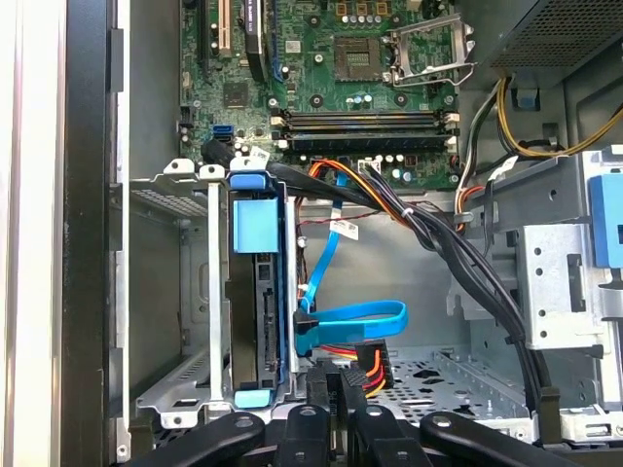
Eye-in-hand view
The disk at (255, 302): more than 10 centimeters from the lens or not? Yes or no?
Yes
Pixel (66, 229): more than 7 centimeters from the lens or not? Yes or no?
Yes
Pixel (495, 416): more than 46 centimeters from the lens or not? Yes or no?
No
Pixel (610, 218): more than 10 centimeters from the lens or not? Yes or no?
Yes
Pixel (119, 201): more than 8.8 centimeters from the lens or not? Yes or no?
Yes
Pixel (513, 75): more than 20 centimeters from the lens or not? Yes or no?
Yes
